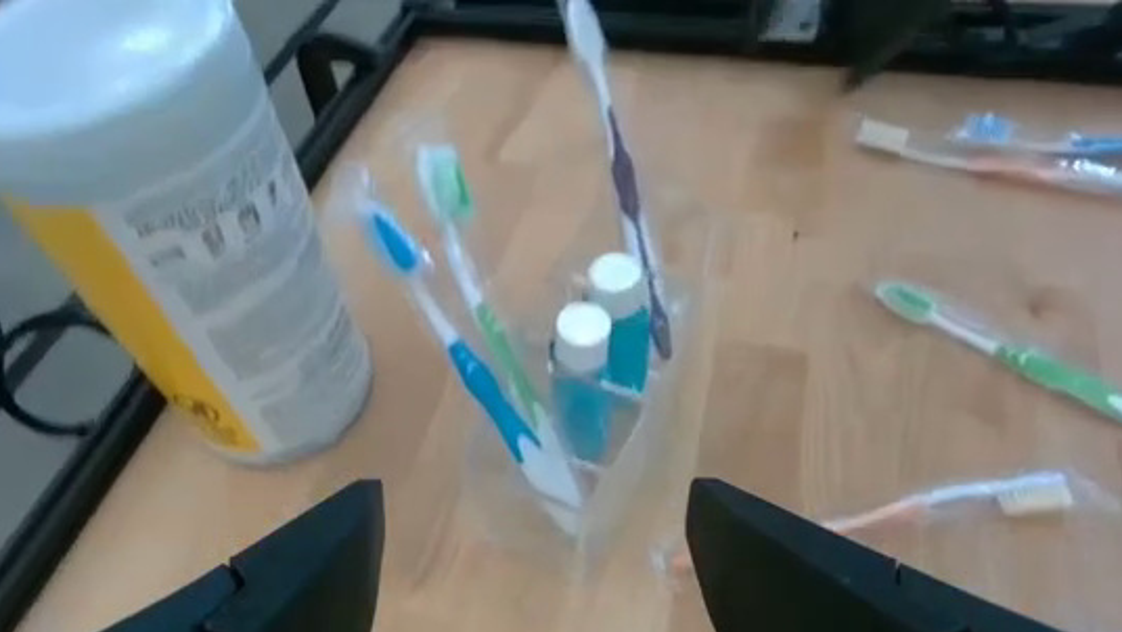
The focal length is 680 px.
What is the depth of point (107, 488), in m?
0.37
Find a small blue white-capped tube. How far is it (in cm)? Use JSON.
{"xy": [616, 273], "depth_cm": 29.0}
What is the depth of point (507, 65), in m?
0.57
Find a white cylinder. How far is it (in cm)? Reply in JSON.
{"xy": [99, 103], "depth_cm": 20.2}
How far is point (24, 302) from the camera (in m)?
1.72
